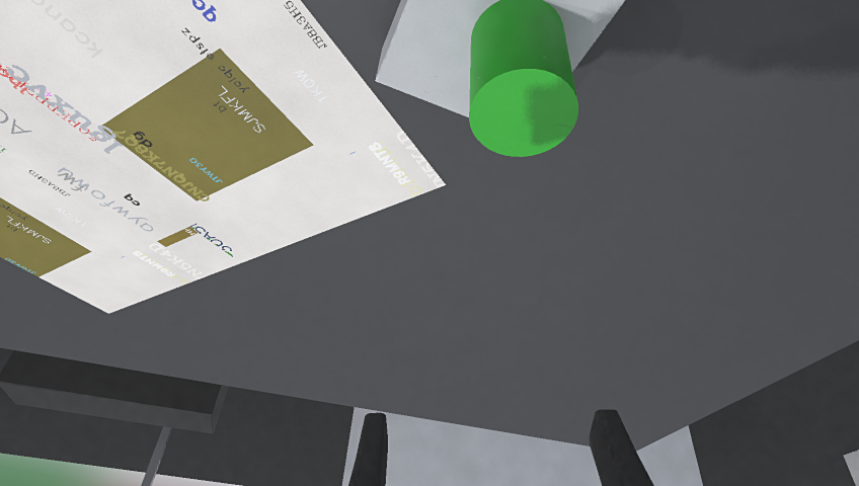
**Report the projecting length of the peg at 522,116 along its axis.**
4.2cm.

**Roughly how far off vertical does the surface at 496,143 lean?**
90°.

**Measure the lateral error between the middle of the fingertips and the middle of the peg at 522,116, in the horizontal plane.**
1.4cm.

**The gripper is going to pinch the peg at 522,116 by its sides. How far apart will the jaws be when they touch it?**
3.2cm.

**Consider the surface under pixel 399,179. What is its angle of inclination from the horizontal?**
0°.

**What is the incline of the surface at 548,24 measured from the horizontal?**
90°.

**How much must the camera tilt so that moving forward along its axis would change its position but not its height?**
39°.

